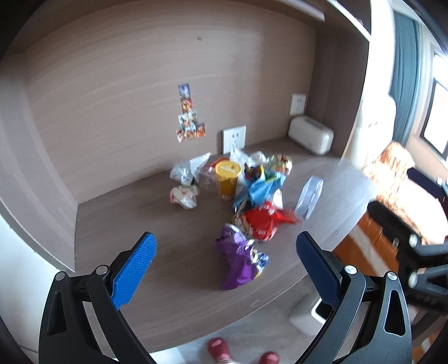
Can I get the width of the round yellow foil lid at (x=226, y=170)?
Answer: ~5.6 cm
